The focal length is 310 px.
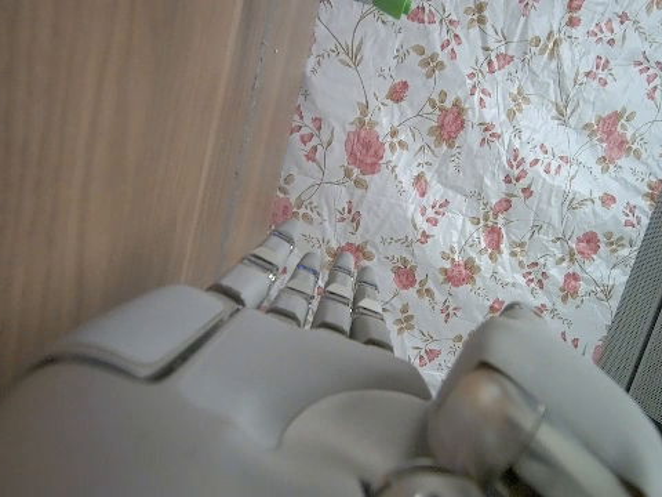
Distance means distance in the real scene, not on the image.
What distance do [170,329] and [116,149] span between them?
4.43 inches

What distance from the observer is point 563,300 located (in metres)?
0.650

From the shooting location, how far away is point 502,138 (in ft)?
1.959

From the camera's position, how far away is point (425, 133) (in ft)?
1.950

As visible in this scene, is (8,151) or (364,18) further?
(364,18)

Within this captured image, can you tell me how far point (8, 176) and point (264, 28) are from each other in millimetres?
259

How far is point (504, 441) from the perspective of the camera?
4.5 cm

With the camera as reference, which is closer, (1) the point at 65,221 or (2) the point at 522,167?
(1) the point at 65,221

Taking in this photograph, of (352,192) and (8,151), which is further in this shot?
(352,192)

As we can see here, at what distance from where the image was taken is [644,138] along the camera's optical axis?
61.1cm

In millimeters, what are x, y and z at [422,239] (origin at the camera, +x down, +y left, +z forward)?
(-17, -191, 616)

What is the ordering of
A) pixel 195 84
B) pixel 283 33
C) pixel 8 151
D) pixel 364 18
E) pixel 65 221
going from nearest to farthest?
pixel 8 151, pixel 65 221, pixel 195 84, pixel 283 33, pixel 364 18

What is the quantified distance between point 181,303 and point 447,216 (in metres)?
0.613

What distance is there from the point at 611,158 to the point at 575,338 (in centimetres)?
38.2

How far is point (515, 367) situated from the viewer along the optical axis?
0.049 meters

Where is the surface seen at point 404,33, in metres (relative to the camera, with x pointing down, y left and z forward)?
(-0.366, -0.139, 0.569)

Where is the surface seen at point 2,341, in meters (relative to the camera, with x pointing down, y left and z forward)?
(0.029, 0.109, 0.112)

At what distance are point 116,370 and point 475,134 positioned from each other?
2.201 feet

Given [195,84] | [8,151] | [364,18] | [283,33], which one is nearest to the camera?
[8,151]

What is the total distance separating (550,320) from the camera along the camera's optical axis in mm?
655

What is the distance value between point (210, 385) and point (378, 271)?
1.896ft

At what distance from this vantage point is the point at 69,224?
12.9 centimetres

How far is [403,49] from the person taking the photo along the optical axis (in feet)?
1.878
